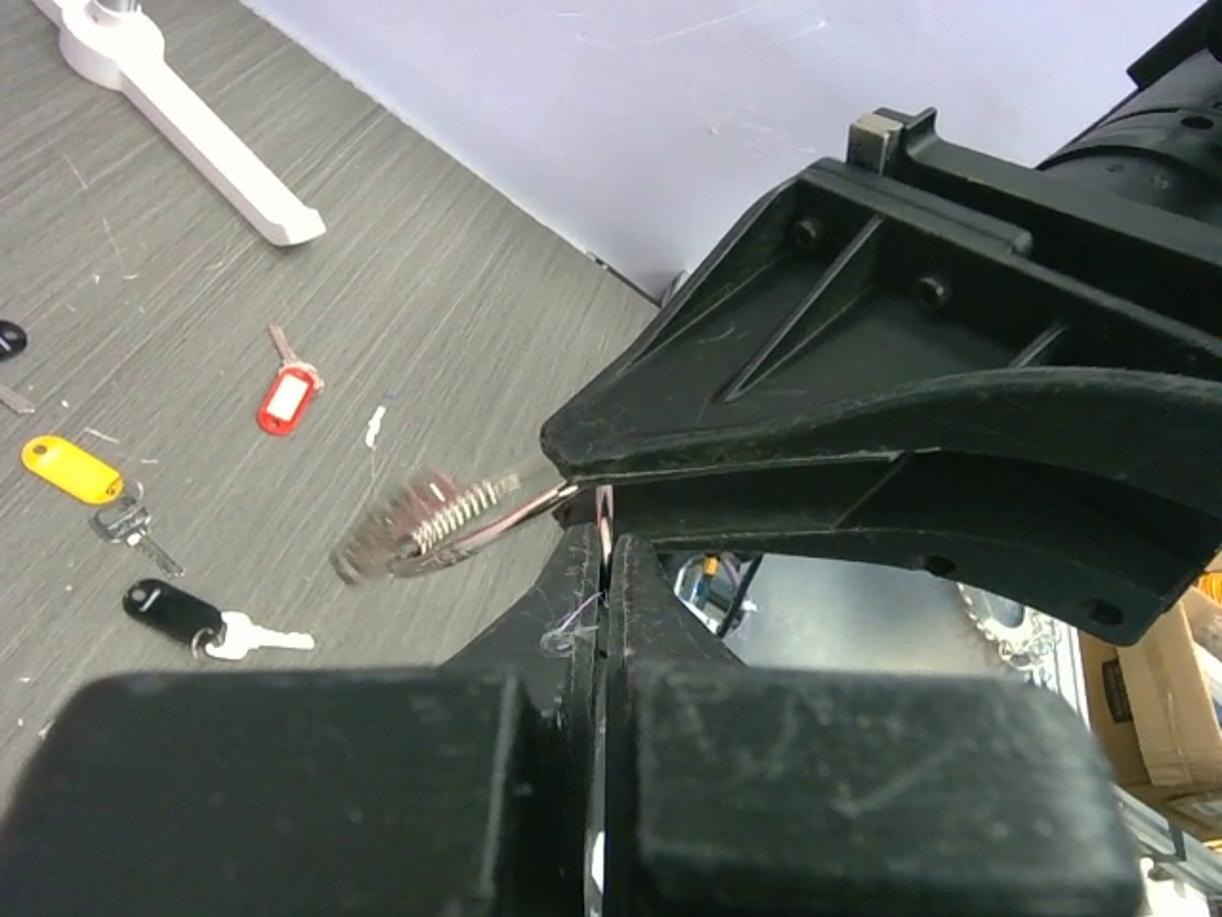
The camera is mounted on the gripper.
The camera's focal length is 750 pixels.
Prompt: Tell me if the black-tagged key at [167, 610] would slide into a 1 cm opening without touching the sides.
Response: Nope.

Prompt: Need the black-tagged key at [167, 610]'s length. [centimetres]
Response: 5.1 cm.

